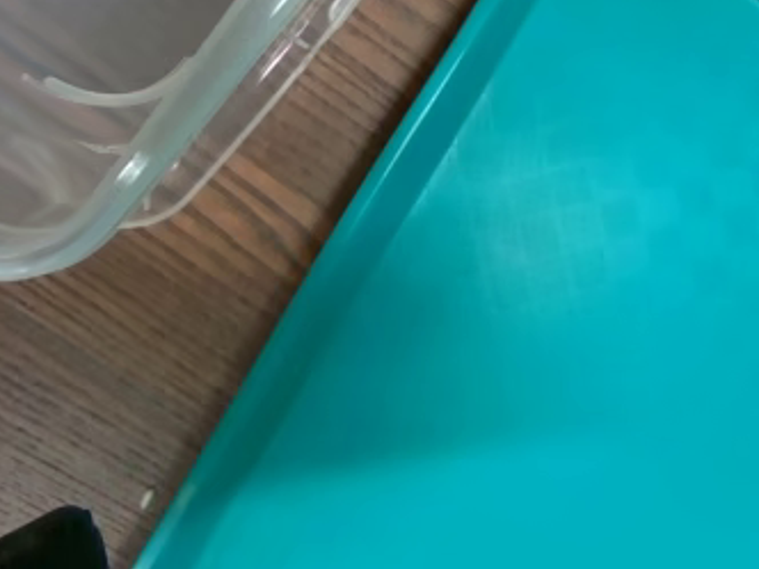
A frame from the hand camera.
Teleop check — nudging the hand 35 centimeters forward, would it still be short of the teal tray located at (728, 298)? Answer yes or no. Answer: No
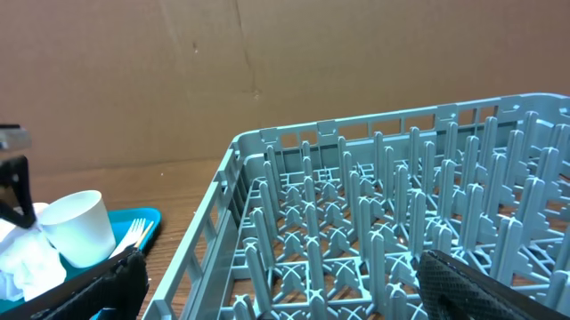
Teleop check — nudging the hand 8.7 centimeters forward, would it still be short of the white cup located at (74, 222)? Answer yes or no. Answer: Yes
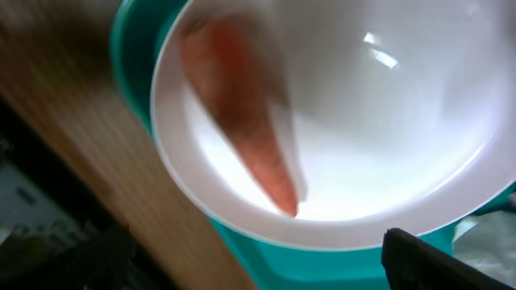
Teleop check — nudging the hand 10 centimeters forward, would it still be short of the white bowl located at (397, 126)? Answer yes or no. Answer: No
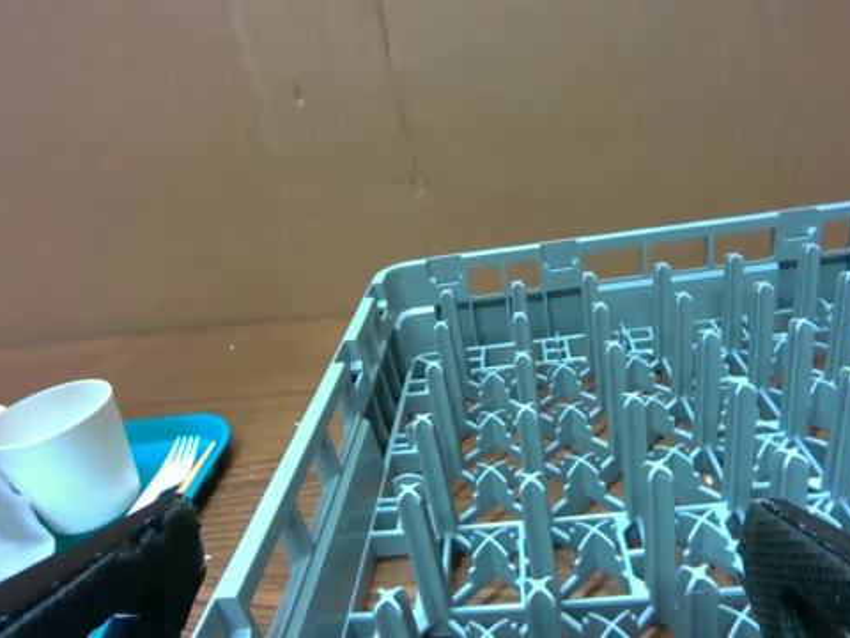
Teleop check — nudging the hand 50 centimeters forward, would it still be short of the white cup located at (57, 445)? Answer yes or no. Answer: No
